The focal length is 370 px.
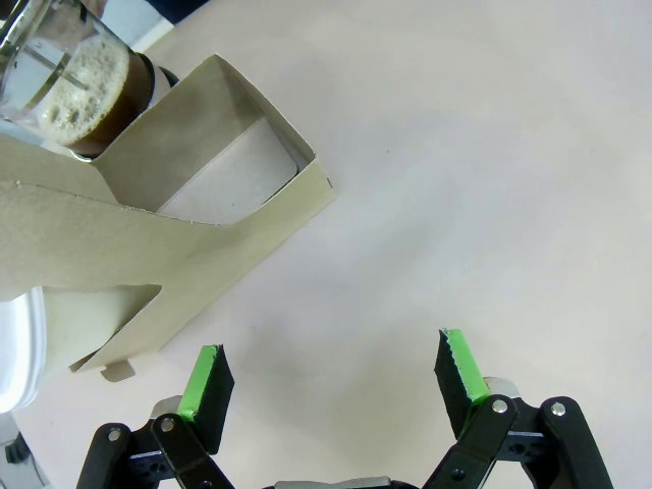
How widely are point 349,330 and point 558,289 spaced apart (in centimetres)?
14.9

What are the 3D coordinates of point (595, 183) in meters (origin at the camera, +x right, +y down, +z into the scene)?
(0.200, -0.049, 0.220)

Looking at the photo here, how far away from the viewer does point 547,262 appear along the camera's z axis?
0.730ft

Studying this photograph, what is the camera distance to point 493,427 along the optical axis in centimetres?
8.1

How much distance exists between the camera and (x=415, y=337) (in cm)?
23.3

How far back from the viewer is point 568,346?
0.705 feet

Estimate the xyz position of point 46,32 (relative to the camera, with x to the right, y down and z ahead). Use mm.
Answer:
(-146, -114, 128)

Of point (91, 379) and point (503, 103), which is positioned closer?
point (503, 103)

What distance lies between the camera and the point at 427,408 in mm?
227

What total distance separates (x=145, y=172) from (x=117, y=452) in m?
0.198

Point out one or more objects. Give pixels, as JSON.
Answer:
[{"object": "brown cardboard carrier", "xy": [154, 204]}]

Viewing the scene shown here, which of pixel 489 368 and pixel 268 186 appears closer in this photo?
pixel 489 368

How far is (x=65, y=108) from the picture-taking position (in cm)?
16.6

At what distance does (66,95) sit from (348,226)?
0.648 ft

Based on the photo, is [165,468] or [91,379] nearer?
[165,468]

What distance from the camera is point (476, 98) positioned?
238 mm

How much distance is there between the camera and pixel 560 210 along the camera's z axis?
8.79 inches

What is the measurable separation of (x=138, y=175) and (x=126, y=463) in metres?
0.198
